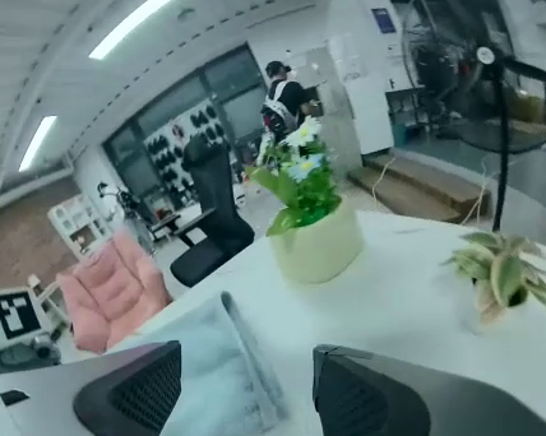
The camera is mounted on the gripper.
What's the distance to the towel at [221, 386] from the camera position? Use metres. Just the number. 0.135
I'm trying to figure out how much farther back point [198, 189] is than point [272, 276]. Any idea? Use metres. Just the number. 1.103
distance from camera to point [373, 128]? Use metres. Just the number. 2.502
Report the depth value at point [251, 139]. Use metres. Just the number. 3.320
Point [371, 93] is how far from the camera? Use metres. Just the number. 2.340
